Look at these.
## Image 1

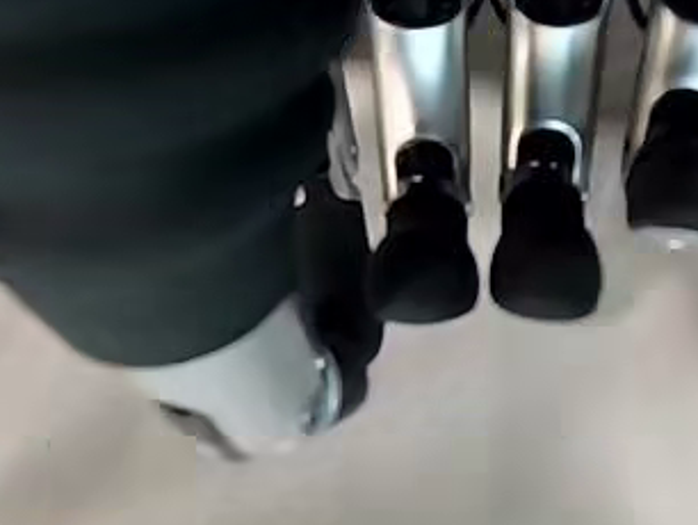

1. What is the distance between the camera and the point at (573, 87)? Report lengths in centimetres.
Somewhere near 12 cm.
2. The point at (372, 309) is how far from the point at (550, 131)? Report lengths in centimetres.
Estimated: 5 cm.
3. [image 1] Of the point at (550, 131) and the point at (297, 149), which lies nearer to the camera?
The point at (297, 149) is closer to the camera.
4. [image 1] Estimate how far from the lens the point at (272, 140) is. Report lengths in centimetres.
That's 6 cm.
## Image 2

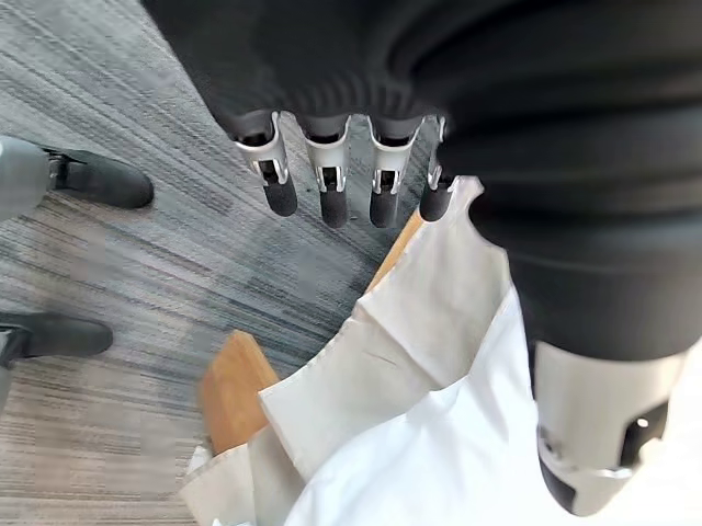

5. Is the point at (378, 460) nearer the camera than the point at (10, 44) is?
yes
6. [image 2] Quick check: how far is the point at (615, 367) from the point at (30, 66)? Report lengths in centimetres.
It's about 64 cm.
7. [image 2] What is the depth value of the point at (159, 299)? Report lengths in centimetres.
It's about 60 cm away.
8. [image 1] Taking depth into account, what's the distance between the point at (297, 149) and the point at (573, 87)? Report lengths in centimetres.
I'd say 8 cm.
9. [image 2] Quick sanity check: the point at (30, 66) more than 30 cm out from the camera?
yes
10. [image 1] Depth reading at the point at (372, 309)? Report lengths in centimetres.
I'd say 11 cm.
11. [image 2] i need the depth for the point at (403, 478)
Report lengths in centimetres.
25 cm from the camera.
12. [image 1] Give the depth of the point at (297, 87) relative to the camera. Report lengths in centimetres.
About 6 cm.
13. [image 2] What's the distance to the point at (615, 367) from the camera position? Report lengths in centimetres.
That's 7 cm.
